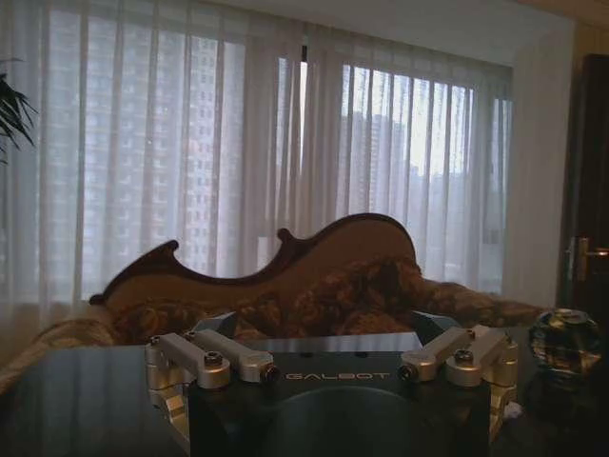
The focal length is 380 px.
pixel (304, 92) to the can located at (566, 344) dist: 241 centimeters.
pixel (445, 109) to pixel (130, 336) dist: 277 centimeters.
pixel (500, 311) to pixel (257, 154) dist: 174 centimeters.
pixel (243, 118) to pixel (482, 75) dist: 208 centimeters.
